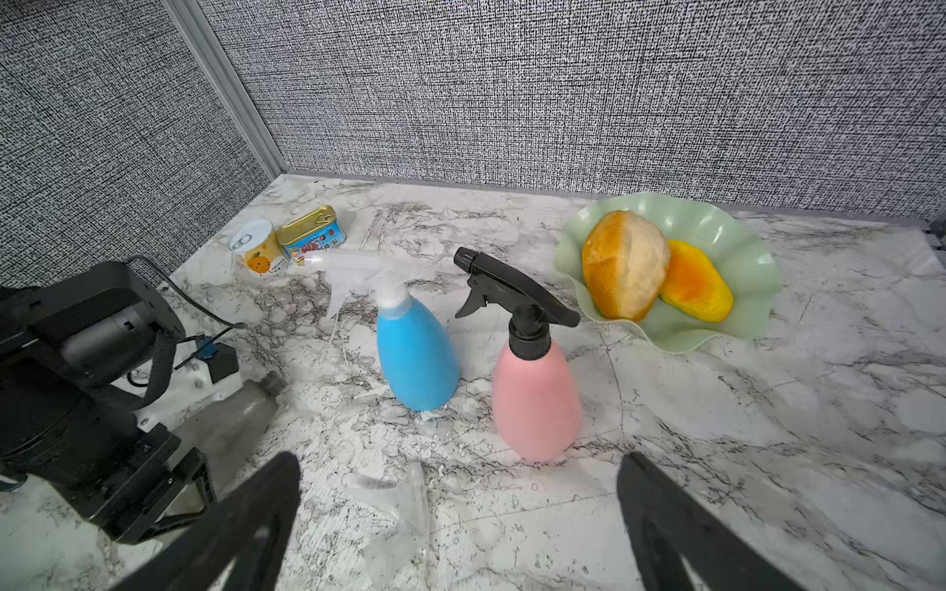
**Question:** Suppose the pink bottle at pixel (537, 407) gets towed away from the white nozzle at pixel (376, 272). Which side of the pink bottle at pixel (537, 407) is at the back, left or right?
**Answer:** left

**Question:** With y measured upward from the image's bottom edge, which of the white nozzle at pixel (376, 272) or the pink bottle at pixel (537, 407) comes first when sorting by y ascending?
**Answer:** the pink bottle

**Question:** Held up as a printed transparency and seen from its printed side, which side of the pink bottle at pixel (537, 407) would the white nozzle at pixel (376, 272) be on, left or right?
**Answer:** left

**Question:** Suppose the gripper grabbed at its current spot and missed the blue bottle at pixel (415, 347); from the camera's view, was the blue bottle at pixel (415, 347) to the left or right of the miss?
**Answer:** left

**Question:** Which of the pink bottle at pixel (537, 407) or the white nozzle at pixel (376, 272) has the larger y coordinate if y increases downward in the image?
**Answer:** the pink bottle

